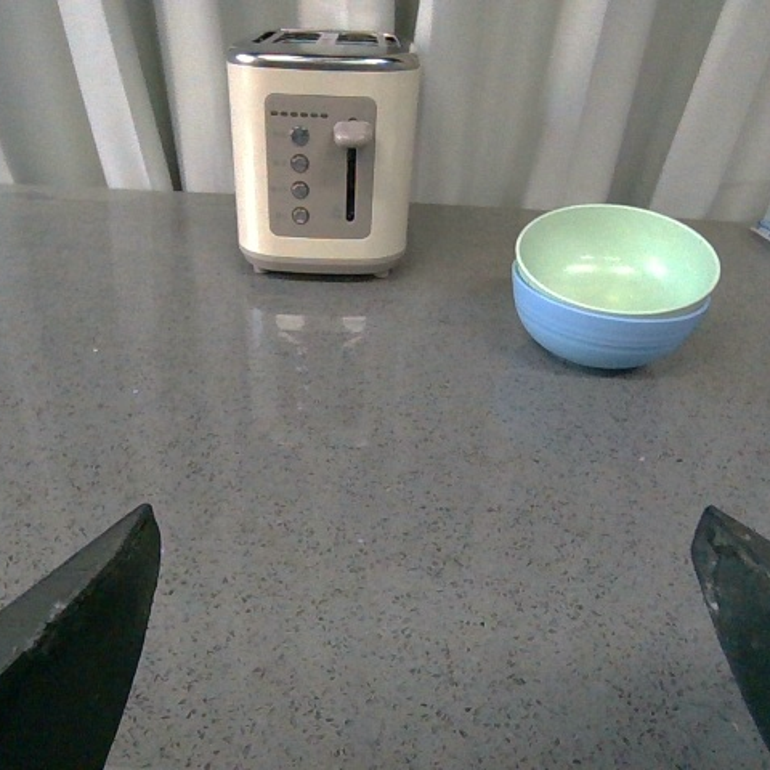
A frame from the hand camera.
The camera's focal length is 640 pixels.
Measured at the fingertips, my distance to the cream toaster is 44.6 centimetres.
